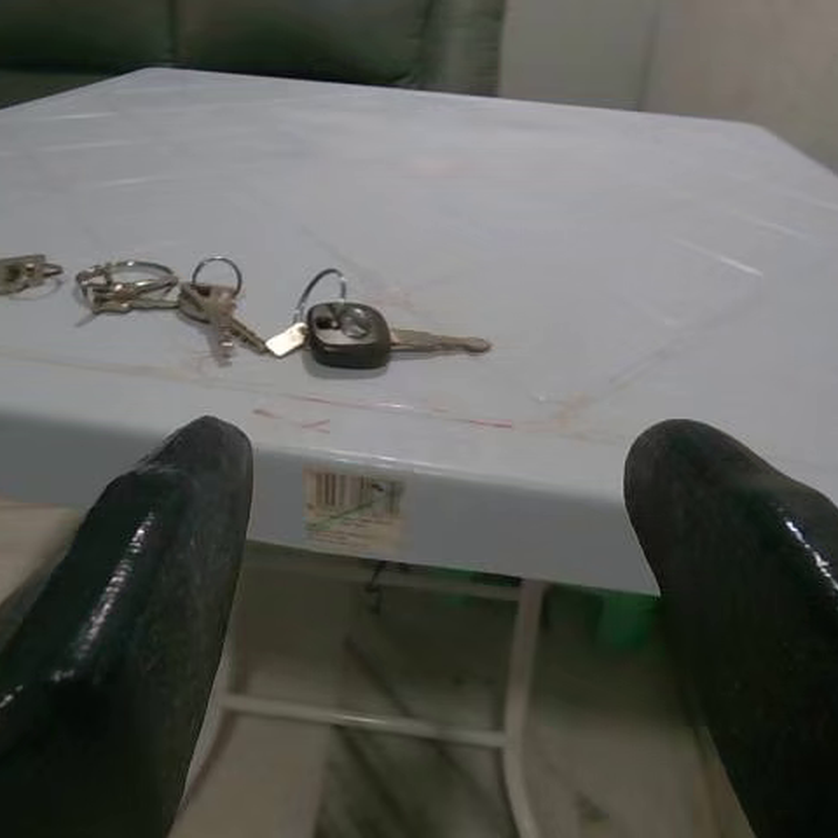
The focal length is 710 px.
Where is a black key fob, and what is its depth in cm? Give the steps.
Position in the image: (348, 332)
Edges: (308, 335), (390, 335)
Size in the image = 390 − 308 = 82 px
Actual size ≈ 3.2 cm
Depth = focal length × actual size / size in the image = 710 × 3.2 / 82 = 27.7 cm
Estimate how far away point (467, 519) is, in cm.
23.0
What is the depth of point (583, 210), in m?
0.478
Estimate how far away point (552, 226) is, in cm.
44.3
